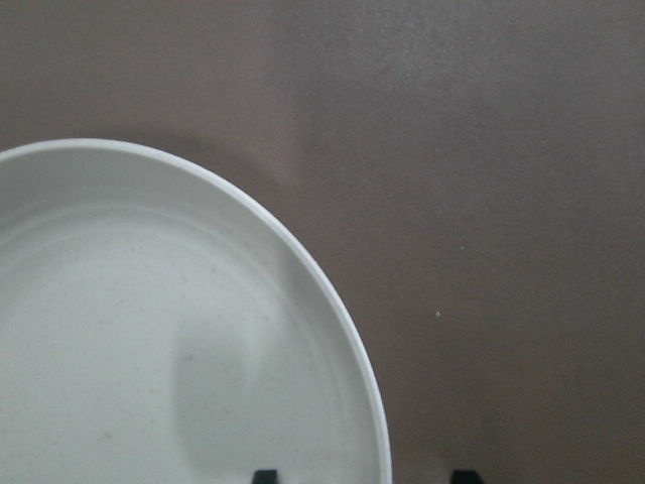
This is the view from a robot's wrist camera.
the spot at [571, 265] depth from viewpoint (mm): 150
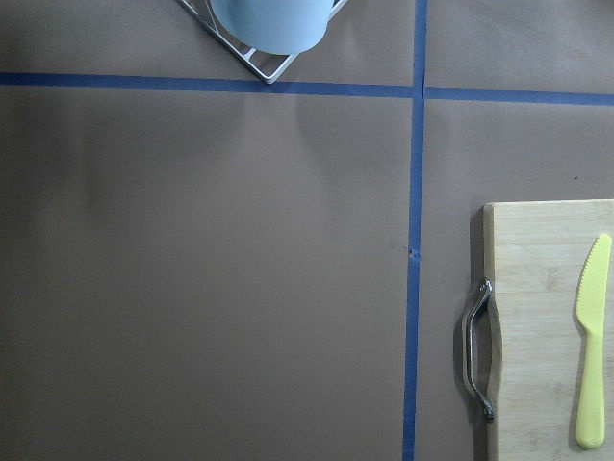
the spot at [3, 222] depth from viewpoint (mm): 354
